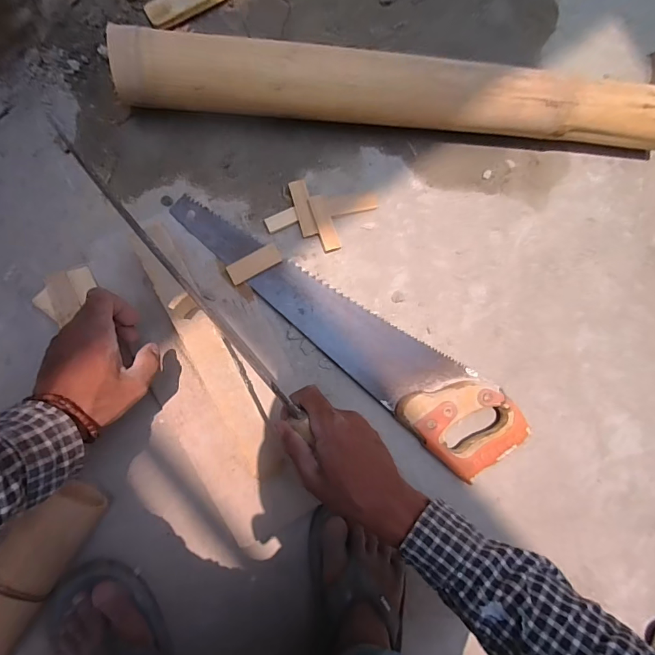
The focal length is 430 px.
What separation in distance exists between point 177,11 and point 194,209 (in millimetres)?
226

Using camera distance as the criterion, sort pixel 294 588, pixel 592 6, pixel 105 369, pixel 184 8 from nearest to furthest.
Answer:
pixel 105 369 → pixel 294 588 → pixel 184 8 → pixel 592 6

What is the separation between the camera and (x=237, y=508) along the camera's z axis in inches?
18.54

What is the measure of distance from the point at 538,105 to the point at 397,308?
275mm

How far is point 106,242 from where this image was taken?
0.468m

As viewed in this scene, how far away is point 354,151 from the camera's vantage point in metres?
0.569

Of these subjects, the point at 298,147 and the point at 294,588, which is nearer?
the point at 294,588

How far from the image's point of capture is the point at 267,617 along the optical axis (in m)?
0.479

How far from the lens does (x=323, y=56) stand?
500 millimetres

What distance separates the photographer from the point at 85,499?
1.386ft

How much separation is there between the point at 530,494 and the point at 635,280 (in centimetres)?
34.3

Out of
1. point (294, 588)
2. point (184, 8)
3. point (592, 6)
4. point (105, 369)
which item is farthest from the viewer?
point (592, 6)

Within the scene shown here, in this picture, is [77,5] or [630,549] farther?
[630,549]

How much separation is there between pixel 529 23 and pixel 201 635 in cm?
87.7

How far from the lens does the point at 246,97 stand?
503mm

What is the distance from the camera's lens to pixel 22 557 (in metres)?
0.379

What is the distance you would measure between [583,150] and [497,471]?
1.430 ft

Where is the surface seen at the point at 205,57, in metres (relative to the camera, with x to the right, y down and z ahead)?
(-0.126, -0.268, 0.475)

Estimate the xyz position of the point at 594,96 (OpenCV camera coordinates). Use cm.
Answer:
(31.1, -26.2, 56.4)

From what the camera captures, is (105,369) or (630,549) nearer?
(105,369)

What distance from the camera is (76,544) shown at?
0.409 m

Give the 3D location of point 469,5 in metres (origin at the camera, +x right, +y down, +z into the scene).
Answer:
(0.177, -0.399, 0.621)

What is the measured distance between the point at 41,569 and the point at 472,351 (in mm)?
544
